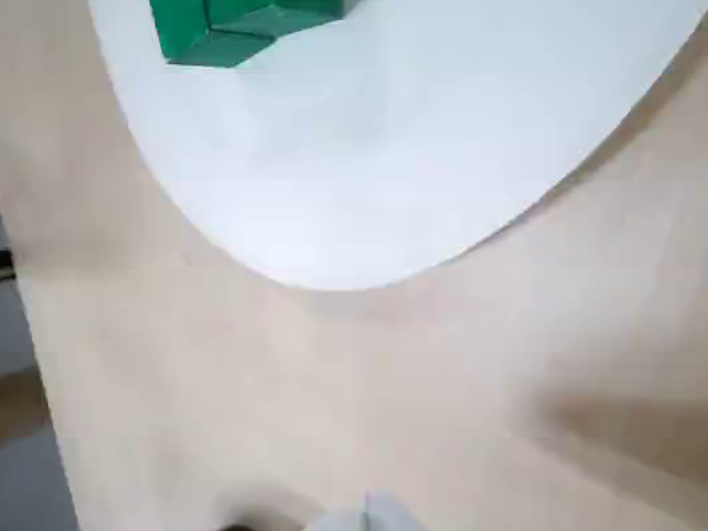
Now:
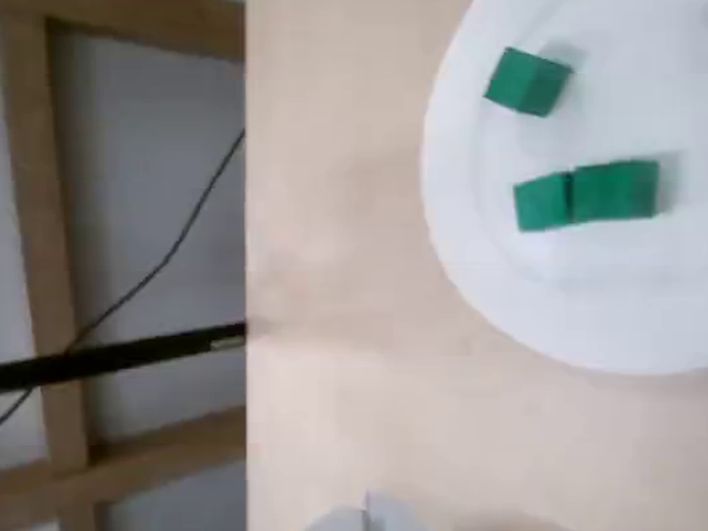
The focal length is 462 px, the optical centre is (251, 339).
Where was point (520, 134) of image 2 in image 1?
out of view
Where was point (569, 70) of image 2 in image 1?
out of view
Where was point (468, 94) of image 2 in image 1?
out of view
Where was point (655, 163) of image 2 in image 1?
out of view
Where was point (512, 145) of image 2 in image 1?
out of view
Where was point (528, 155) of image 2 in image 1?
out of view
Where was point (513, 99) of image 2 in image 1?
out of view
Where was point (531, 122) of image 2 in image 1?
out of view
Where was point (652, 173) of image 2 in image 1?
out of view
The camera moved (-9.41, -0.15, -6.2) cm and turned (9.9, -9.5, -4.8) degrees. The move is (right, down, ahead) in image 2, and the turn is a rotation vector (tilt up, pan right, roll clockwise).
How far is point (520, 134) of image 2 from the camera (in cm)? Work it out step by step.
Match in image 1: out of view, so can't triangulate
Estimated depth ≈ 19.9 cm
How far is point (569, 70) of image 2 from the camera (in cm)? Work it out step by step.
Match in image 1: out of view, so can't triangulate
Estimated depth ≈ 18.3 cm
